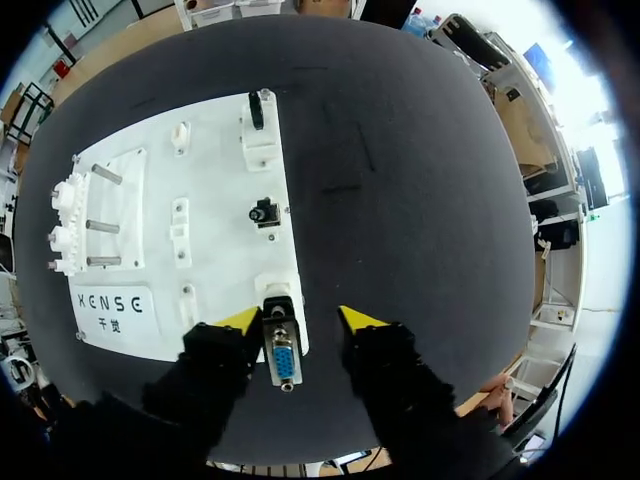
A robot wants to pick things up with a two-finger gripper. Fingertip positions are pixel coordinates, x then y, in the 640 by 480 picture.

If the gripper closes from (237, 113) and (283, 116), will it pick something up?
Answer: Yes

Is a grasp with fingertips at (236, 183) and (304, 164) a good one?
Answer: No

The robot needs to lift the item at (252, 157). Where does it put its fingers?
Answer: [[227, 126], [289, 118]]

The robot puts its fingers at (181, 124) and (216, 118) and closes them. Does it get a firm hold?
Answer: No

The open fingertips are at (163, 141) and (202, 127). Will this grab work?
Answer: Yes

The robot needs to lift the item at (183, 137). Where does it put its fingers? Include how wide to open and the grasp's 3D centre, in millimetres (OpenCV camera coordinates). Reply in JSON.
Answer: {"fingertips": [[167, 139], [198, 131]], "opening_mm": 35, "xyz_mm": [-120, -94, 160]}

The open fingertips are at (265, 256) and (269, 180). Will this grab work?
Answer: Yes

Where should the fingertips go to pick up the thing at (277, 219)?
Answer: [[240, 218], [294, 215]]

